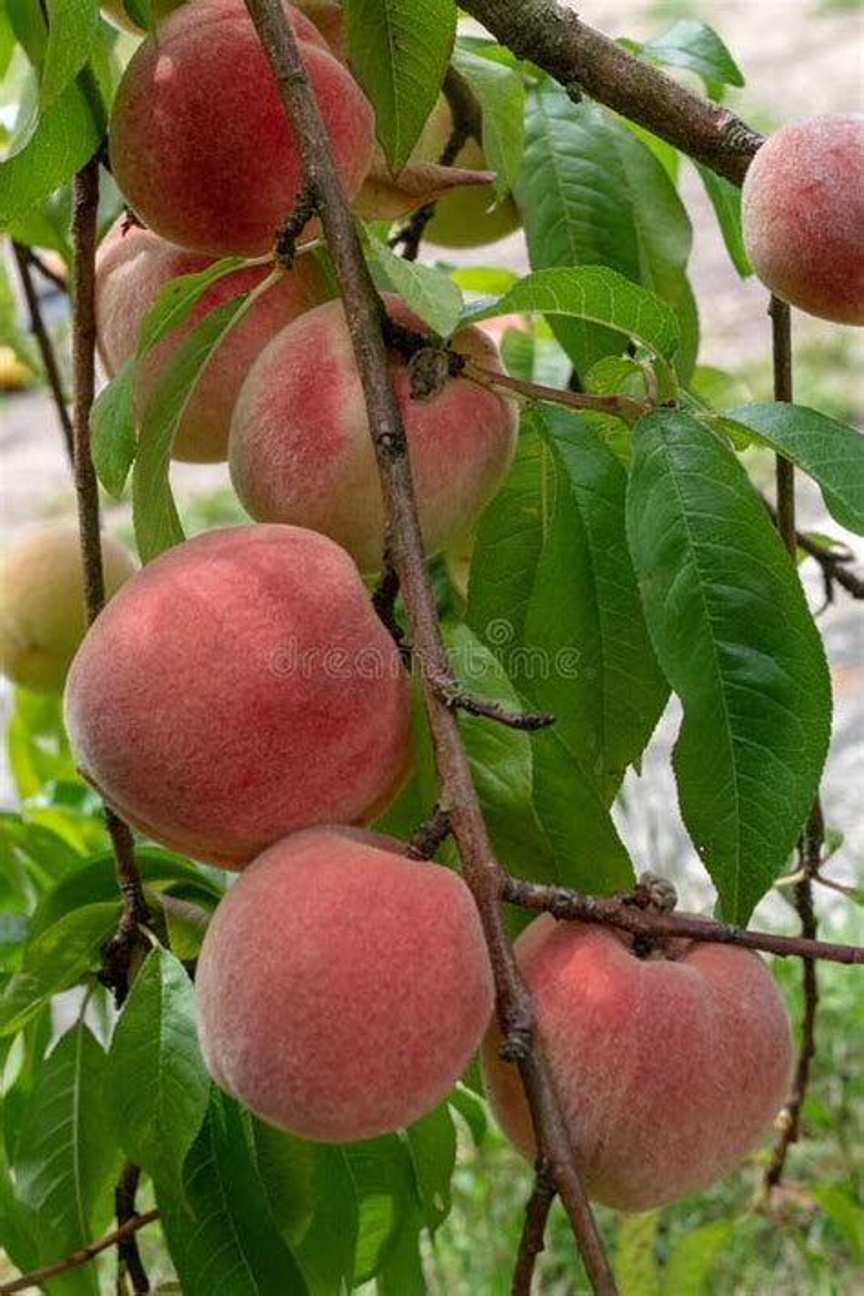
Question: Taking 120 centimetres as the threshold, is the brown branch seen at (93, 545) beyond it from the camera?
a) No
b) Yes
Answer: a) No

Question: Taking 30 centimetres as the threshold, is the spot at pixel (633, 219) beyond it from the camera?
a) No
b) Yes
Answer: b) Yes

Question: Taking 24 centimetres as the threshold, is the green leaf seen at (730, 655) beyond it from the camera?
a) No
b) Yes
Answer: b) Yes

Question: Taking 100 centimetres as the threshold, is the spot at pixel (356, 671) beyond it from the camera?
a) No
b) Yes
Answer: a) No

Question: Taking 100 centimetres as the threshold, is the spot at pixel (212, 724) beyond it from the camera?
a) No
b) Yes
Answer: a) No

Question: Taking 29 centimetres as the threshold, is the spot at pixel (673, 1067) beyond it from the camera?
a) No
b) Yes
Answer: b) Yes

